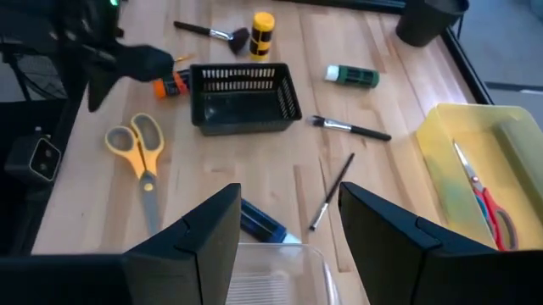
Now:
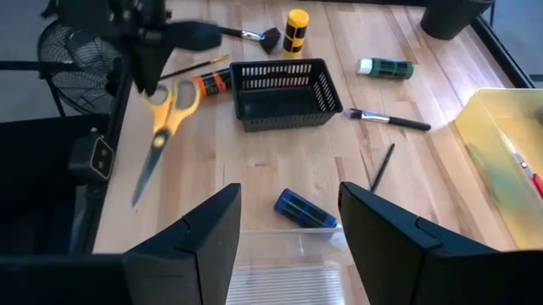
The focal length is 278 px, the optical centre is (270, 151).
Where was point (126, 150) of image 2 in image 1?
[76, 150]
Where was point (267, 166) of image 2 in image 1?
[224, 172]
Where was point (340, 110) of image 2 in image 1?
[299, 117]
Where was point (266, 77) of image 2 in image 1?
[228, 80]
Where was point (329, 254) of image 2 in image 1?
[278, 264]
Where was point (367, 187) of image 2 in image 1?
[324, 196]
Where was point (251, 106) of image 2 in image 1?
[213, 109]
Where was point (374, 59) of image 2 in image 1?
[341, 67]
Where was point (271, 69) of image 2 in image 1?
[234, 72]
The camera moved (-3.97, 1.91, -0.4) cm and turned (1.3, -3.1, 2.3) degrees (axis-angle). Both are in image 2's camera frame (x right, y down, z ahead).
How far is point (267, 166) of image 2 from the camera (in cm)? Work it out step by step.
Same point in image 1: (224, 172)
Lens distortion: small
Without the rotation = (224, 172) rotated by (-1.3, 3.1, -2.3) degrees = (240, 180)
Disparity in x = 240 - 267 = -27 px
Pixels from centre = 240 - 270 = -30 px
Depth = (focal length · move right - pixels from centre · move ahead) / disparity = (278 · (-3.97) - (-30) · (-0.4)) / (-27) = (-1103.66 - 12) / (-27) = -1115.66 / (-27) = 41.3 cm
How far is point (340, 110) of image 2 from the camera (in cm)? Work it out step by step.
Same point in image 1: (299, 117)
Lens distortion: small
Without the rotation = (299, 117) rotated by (-1.3, 3.1, -2.3) degrees = (313, 122)
Disparity in x = 313 - 340 = -27 px
Pixels from centre = 313 - 270 = 43 px
Depth = (focal length · move right - pixels from centre · move ahead) / disparity = (278 · (-3.97) - 43 · (-0.4)) / (-27) = (-1103.66 - (-17.2)) / (-27) = -1086.46 / (-27) = 40.2 cm
